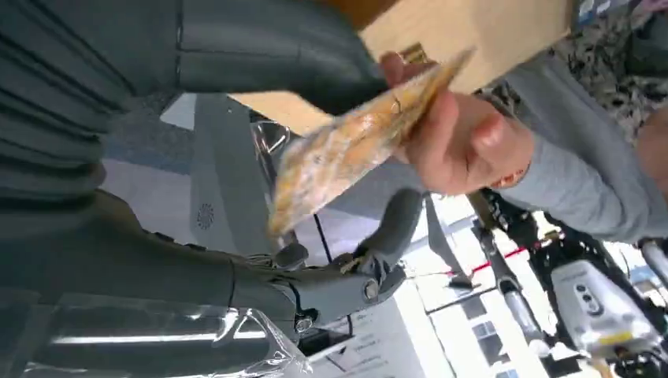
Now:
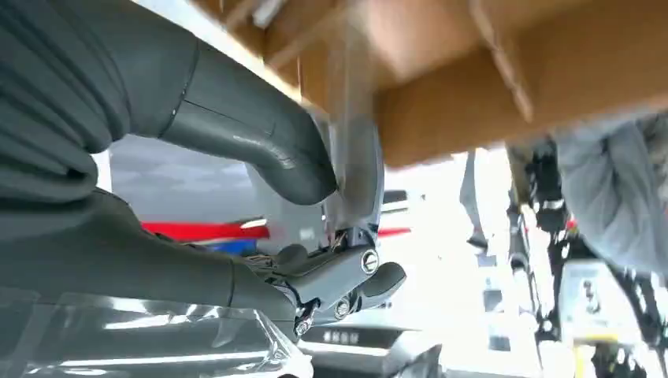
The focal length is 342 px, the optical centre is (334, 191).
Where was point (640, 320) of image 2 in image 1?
[644, 310]
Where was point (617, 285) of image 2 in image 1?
[610, 281]
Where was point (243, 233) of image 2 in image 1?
hidden
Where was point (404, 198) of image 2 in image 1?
hidden
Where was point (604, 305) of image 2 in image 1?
[605, 304]
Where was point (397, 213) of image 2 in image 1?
hidden
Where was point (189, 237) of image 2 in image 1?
hidden
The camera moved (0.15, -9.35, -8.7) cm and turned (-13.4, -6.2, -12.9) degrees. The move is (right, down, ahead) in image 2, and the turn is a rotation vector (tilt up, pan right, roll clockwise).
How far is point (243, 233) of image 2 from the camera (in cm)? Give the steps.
Same point in image 1: hidden, so can't triangulate
Depth: about 109.0 cm
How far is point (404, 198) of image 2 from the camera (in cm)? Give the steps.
Same point in image 1: hidden, so can't triangulate
Depth: about 575.5 cm
